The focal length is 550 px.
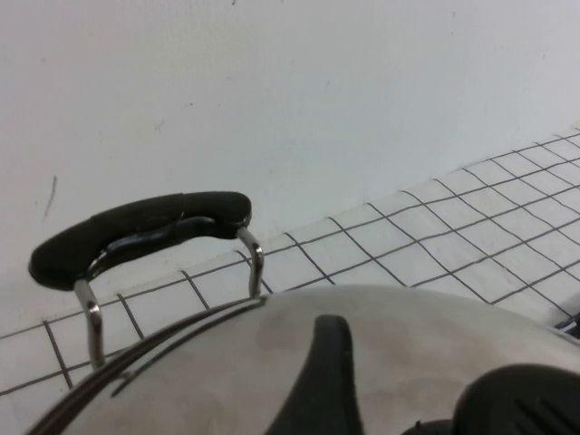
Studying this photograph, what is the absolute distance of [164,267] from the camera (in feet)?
1.454

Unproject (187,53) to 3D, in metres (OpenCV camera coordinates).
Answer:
(-0.062, -0.107, 0.343)

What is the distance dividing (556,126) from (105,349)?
0.560 metres

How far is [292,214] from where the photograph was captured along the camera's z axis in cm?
48.2

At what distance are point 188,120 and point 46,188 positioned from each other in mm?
99

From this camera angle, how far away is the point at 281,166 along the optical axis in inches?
17.25

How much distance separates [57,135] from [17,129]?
0.073 ft

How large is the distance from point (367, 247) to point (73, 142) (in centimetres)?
27.2

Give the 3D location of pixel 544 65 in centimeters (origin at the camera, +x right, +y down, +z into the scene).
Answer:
(25.9, -16.1, 55.6)

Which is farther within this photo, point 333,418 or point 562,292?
point 562,292

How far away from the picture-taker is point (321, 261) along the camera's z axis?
0.478m

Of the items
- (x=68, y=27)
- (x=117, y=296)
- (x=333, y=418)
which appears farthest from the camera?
(x=117, y=296)

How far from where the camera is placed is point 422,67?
1.481 ft

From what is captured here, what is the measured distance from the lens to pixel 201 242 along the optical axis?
475mm

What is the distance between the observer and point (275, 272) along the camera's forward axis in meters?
0.457

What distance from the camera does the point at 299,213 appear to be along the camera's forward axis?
488 mm

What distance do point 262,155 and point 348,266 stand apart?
129 mm

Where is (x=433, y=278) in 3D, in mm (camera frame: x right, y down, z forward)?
(127, 46, 473)

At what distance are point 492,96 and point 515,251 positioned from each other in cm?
15.4

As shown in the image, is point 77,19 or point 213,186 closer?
point 77,19

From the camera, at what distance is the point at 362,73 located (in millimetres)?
425

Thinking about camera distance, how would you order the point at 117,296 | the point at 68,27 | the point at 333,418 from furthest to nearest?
the point at 117,296 > the point at 68,27 > the point at 333,418
